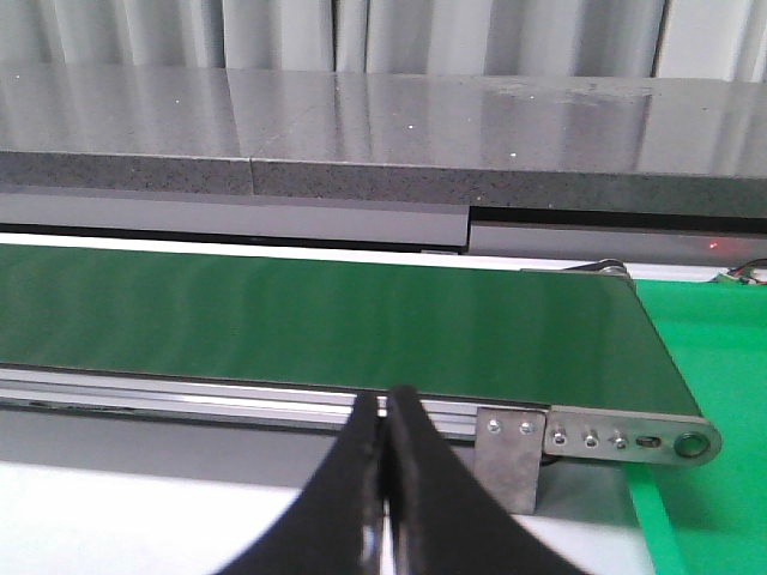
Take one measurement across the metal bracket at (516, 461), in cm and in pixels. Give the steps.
Actual span: about 3.3 cm
Opposite edges: (475, 458), (539, 463)
Apparent span = sqrt((539 - 475)^2 + (463 - 458)^2) = 64 px
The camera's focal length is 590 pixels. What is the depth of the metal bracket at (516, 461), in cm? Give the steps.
Depth = focal length * actual span / apparent span = 590 * 3.3 / 64 = 30.4 cm
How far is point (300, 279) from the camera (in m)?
0.417
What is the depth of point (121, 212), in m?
0.650
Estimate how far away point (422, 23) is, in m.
1.166
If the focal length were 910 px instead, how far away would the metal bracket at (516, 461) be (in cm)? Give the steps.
Depth = focal length * actual span / apparent span = 910 * 3.3 / 64 = 46.9 cm
